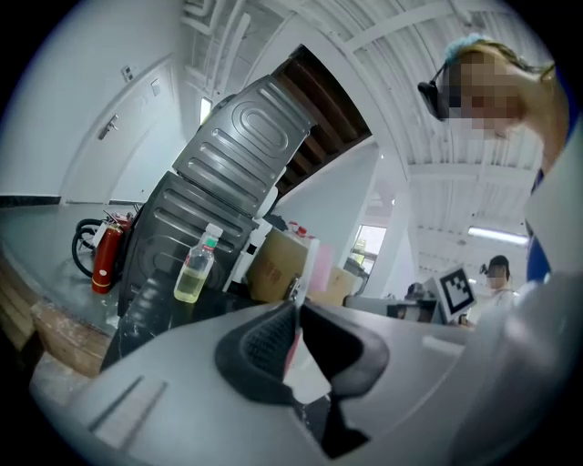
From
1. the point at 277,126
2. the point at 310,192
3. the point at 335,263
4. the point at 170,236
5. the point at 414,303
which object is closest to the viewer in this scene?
the point at 414,303

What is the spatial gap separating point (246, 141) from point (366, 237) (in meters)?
3.766

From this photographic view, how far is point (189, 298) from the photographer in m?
0.273

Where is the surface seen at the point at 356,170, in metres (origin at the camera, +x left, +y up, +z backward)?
(-0.758, 0.753, -1.498)

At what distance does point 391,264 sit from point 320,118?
1.992 metres

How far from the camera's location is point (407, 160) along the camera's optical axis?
4.860 ft

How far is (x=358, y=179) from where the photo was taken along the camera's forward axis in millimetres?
1414

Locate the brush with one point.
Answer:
(311, 263)

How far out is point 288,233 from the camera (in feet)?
3.015

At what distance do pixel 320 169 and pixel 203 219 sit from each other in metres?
1.839

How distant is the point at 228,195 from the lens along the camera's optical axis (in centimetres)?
61.7

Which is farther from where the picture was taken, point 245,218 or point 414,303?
point 245,218

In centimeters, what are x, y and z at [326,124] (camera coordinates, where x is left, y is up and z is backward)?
(-39.4, 131.9, -138.8)

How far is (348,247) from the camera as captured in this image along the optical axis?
1.201m

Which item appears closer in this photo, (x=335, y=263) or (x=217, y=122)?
(x=217, y=122)

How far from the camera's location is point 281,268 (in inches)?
29.45

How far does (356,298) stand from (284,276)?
0.565 m

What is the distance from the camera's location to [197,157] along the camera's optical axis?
0.502m
